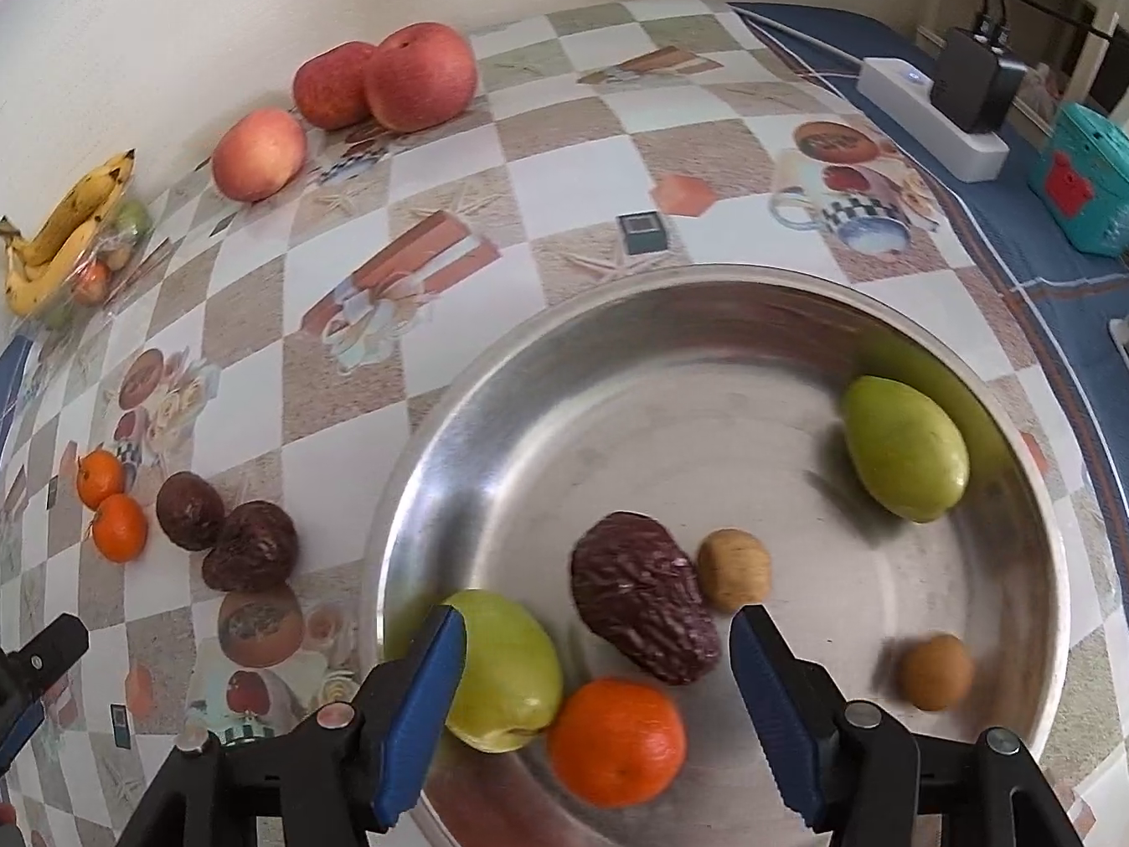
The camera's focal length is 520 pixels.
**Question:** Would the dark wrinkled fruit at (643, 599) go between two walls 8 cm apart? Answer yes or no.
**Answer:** yes

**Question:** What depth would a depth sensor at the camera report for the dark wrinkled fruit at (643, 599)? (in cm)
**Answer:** about 13.8 cm

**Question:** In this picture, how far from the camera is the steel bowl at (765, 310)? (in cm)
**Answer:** about 17.2 cm

